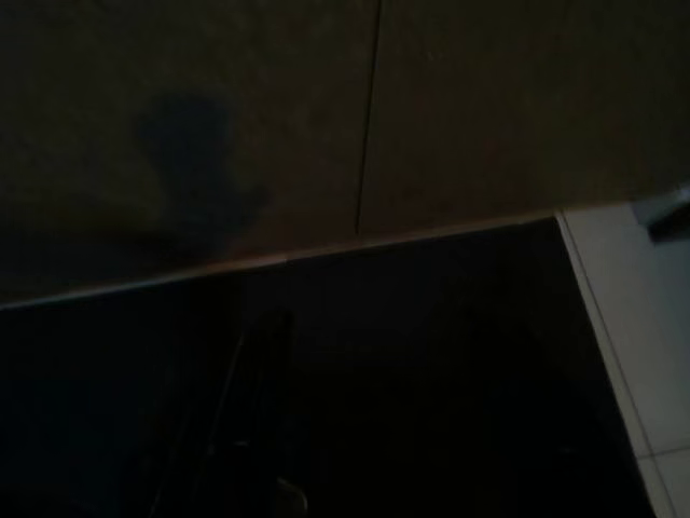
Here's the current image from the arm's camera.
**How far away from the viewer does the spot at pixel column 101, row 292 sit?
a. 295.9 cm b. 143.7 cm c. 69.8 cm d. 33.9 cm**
c. 69.8 cm

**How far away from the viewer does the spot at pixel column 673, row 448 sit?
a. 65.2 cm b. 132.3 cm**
a. 65.2 cm

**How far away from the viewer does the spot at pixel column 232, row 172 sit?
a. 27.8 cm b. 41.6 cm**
b. 41.6 cm

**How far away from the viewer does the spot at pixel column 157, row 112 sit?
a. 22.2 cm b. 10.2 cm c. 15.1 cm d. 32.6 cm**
d. 32.6 cm

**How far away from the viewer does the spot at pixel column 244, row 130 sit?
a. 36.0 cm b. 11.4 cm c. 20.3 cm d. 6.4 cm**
a. 36.0 cm

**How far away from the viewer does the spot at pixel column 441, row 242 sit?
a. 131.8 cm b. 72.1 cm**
b. 72.1 cm

